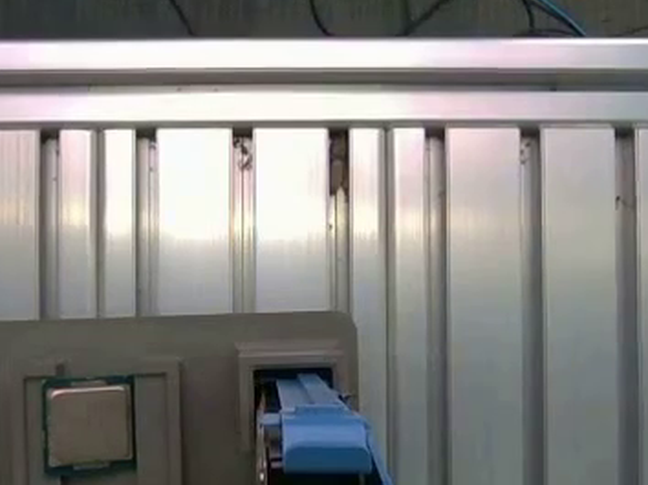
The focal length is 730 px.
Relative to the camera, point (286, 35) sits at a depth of 116.9 centimetres.
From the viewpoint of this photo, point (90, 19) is 113.9 centimetres away.
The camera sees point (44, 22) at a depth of 113.2 centimetres.
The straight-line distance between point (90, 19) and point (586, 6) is 79.0 centimetres.
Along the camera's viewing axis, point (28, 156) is 29.4 centimetres out.
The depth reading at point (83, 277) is 29.2 centimetres.
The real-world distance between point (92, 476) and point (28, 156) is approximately 13.3 centimetres.
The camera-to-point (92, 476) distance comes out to 27.5 centimetres.
